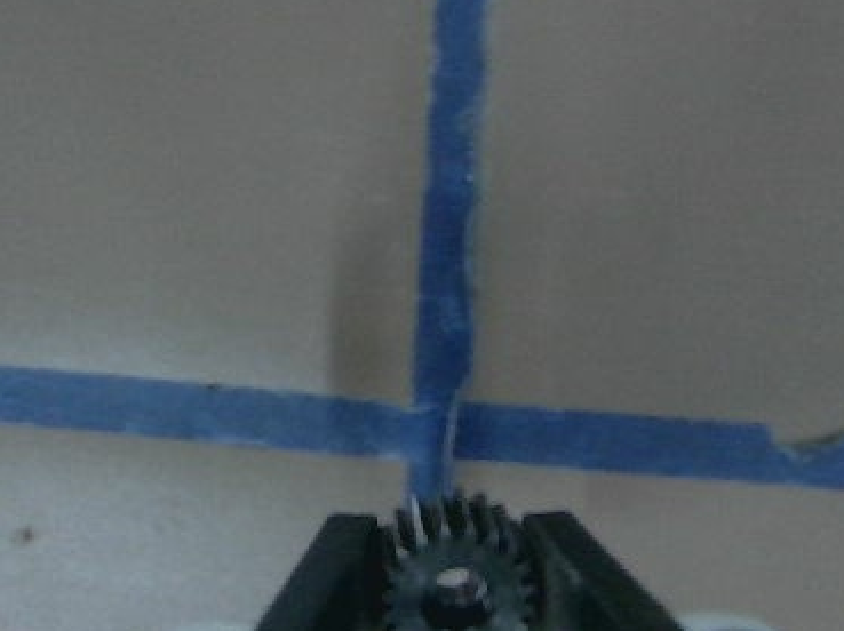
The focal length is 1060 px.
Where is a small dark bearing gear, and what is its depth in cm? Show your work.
Location: (463, 593)
Opposite edges: (389, 581), (531, 581)
Apparent size = 531 − 389 = 142 px
Physical size ≈ 1.8 cm
Distance from the camera = focal length × physical size ÷ apparent size = 1060 × 1.8 ÷ 142 = 13.4 cm
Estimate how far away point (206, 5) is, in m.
0.187
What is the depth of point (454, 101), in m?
0.185
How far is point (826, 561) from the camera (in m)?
0.182
